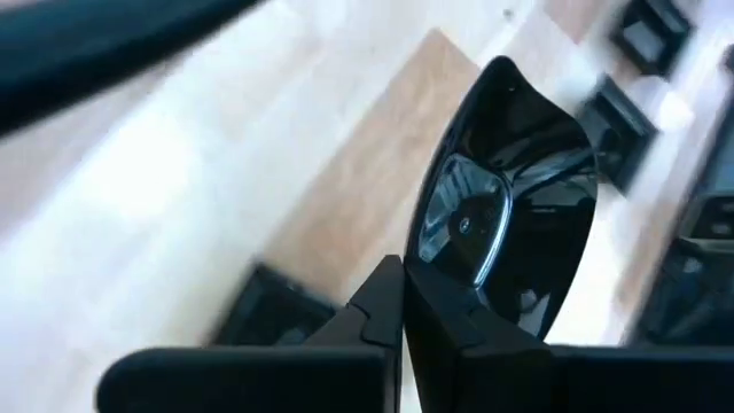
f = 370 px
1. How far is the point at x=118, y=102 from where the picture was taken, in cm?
~17.3cm.
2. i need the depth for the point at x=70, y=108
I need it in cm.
~16.7cm.
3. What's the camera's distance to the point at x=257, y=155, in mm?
~190mm.
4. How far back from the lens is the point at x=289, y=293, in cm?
~18.5cm.
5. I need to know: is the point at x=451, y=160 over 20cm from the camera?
Nope.
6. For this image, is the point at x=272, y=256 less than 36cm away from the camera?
Yep.
